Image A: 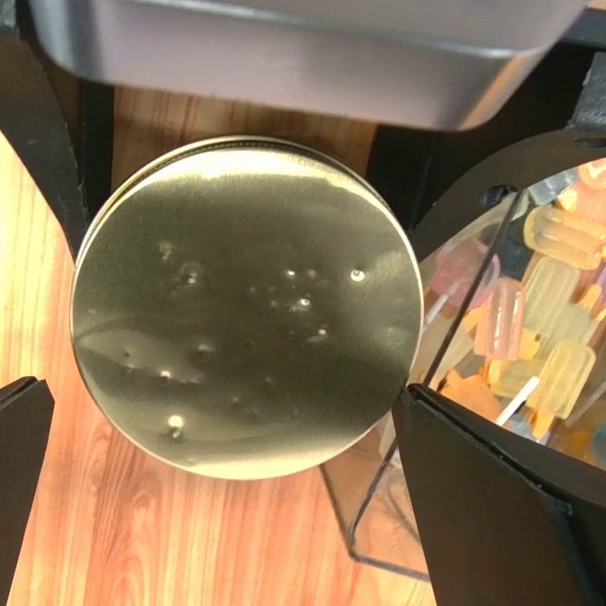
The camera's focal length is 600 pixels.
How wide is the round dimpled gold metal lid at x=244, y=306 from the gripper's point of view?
80 mm

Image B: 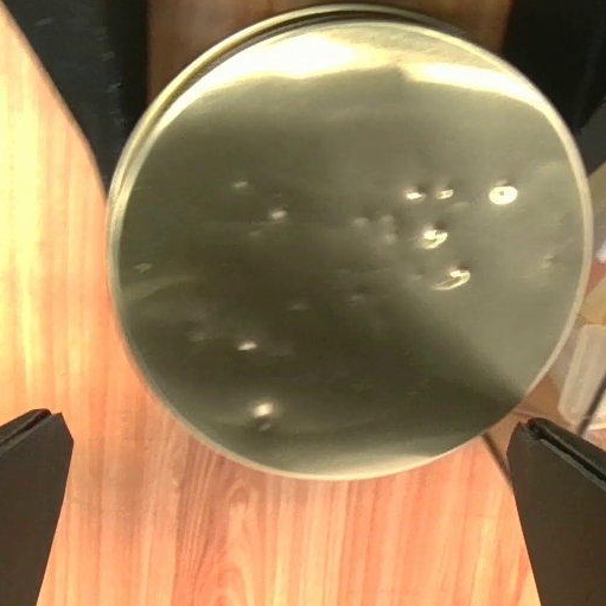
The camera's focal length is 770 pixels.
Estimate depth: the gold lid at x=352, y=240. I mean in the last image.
127 mm

